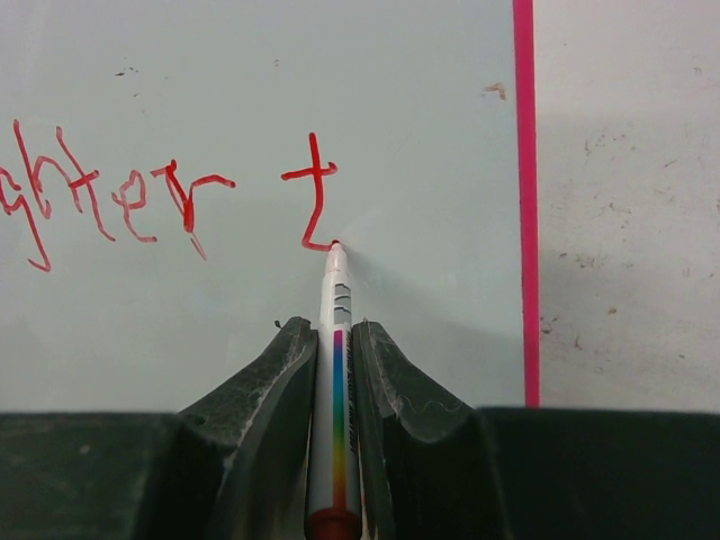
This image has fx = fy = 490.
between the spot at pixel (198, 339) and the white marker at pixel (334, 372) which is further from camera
spot at pixel (198, 339)
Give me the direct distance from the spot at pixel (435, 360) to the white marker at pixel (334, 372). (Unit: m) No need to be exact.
0.10
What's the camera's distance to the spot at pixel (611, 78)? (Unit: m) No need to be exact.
0.37
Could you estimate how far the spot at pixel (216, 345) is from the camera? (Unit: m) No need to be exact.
0.23
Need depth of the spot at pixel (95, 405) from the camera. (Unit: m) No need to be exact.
0.27
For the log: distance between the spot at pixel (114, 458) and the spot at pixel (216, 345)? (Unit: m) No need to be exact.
0.21
